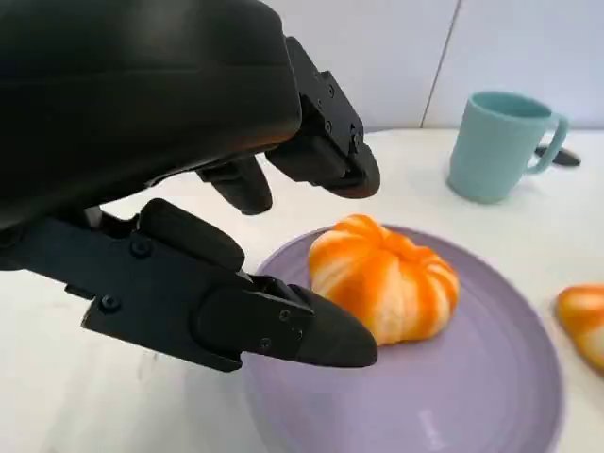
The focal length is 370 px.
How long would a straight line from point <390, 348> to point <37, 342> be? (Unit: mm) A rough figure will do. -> 236 mm
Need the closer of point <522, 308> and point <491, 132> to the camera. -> point <522, 308>
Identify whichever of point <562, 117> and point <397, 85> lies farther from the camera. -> point <397, 85>
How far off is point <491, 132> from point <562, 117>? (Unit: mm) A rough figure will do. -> 84 mm
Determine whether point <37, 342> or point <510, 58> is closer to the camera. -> point <37, 342>
